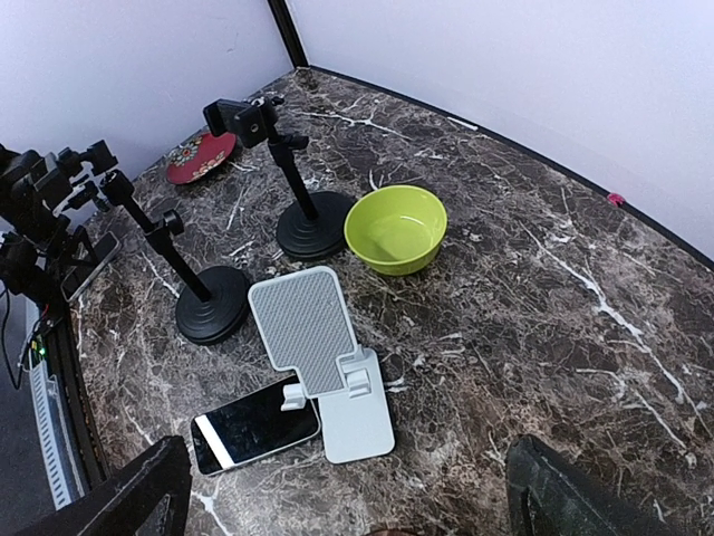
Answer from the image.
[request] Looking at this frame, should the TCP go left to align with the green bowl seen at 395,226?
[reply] No
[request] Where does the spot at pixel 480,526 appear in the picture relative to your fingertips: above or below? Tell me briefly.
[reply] The spot at pixel 480,526 appears below the fingertips in the picture.
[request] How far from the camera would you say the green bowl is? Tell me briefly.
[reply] Estimated at 18.0 inches.
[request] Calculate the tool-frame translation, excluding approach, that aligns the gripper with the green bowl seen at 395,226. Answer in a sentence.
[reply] It's 2.3 inches right and 2.5 inches down in the gripper's frame.
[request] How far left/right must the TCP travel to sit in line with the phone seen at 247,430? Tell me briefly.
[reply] From here, 4.0 inches left.
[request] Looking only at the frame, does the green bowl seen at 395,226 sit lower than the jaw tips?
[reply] No.
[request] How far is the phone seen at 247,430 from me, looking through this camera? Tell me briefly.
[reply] Estimated at 14.2 inches.
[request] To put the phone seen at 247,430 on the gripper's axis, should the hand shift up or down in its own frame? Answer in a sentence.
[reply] To aim directly at the phone seen at 247,430, the end effector must shift, in its own frame, down.
